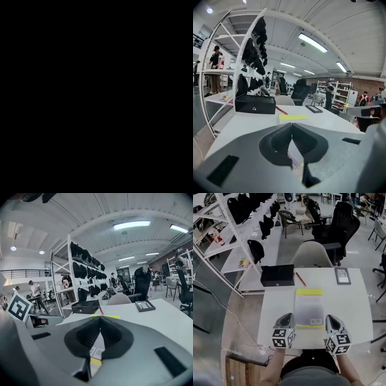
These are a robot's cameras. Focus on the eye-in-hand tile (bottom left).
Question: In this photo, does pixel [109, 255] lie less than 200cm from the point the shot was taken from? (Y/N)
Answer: N.

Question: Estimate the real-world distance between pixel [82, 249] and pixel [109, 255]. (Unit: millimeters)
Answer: 3108mm.

